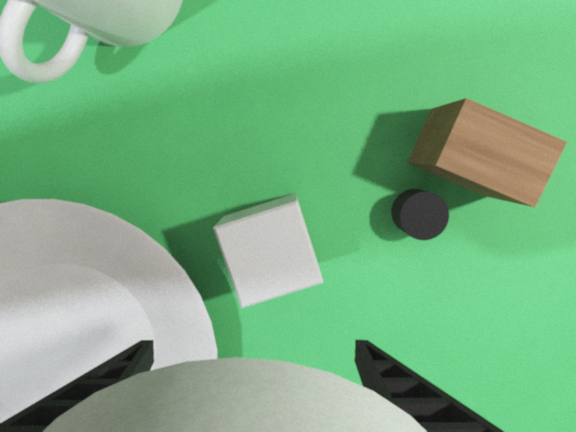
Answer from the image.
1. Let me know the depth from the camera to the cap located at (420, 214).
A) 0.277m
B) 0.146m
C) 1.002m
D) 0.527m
A)
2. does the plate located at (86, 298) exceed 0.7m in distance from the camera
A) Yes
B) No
B)
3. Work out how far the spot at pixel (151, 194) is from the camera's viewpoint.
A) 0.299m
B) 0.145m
A)
